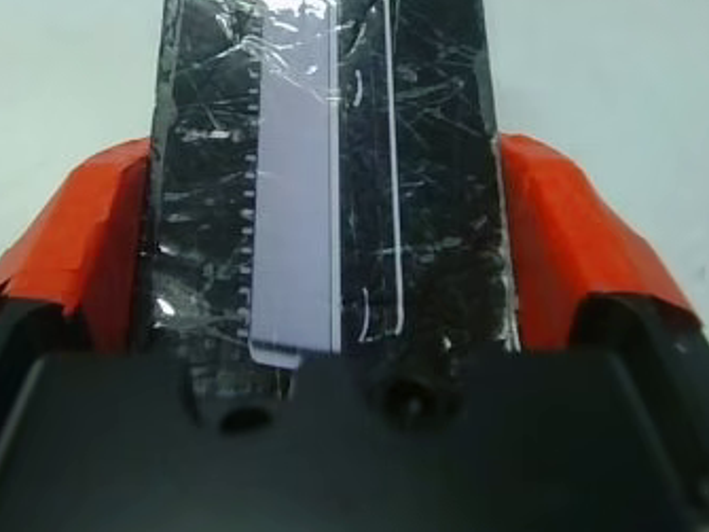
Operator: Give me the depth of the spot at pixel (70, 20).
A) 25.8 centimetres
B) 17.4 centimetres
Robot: B) 17.4 centimetres
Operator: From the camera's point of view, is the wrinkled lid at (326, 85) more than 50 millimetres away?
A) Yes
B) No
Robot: A) Yes
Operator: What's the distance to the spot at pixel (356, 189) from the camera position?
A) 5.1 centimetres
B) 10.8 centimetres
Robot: B) 10.8 centimetres
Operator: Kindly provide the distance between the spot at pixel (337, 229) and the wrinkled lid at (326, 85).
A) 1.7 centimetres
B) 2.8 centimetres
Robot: B) 2.8 centimetres
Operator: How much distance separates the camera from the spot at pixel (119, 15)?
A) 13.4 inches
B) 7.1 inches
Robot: B) 7.1 inches
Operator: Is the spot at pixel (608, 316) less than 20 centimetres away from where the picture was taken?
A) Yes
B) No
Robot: A) Yes
